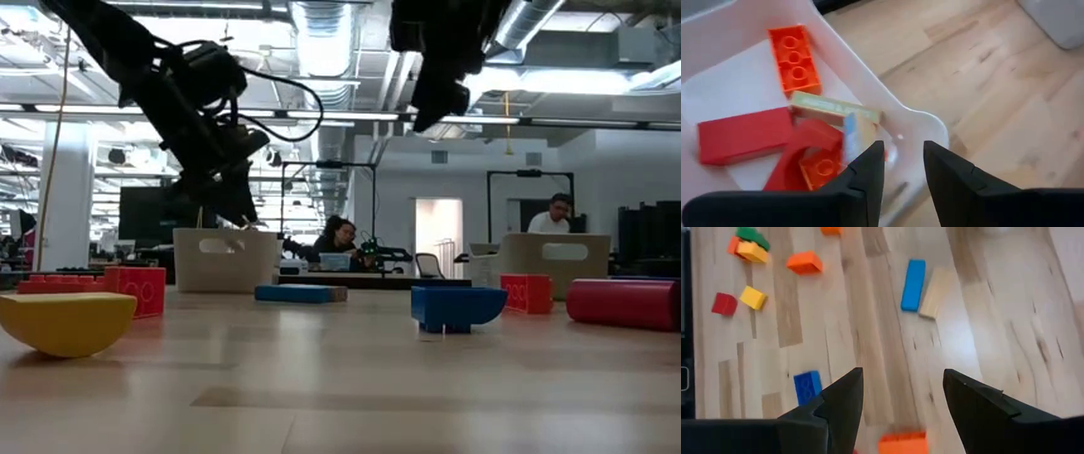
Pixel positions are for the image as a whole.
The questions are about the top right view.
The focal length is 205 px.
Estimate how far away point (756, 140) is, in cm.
14.9
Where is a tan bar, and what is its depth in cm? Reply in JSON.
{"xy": [832, 105], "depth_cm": 17.2}
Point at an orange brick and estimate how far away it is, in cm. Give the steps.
Pixel: (794, 60)
Edges: (777, 65), (812, 57)
Span in pixels = √((812 − 777)² + (65 − 57)²) = 36 px
Physical span ≈ 3.2 cm
Depth = focal length × physical span ÷ span in pixels = 205 × 3.2 ÷ 36 = 18.2 cm
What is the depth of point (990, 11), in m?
0.307
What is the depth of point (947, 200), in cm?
7.6
